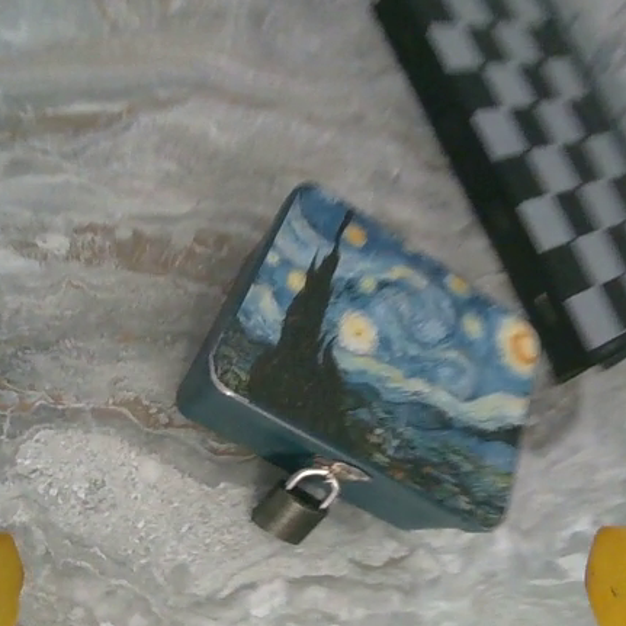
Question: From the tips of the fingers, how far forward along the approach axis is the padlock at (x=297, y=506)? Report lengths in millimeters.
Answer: 164

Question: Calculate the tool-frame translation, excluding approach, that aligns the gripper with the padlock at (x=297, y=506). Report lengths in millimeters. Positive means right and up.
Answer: (-1, -130)

